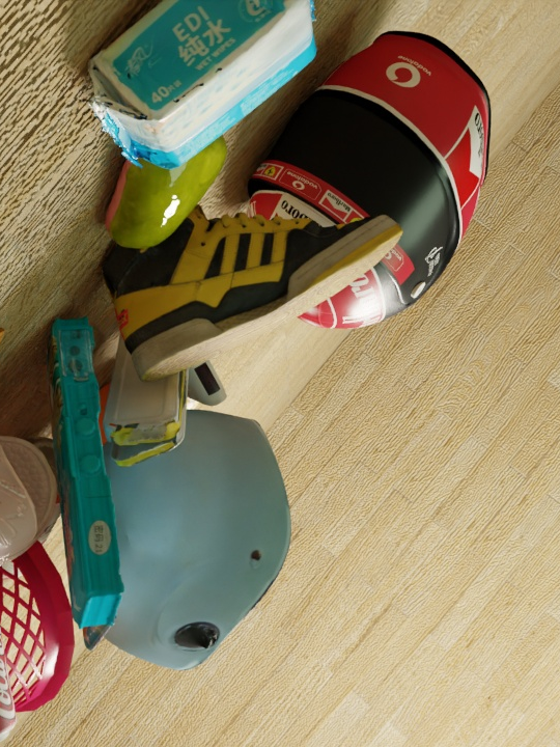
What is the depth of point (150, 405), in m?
0.796
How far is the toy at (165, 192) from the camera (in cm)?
66.5
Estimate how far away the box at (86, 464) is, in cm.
77.1
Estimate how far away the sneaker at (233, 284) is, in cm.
76.2
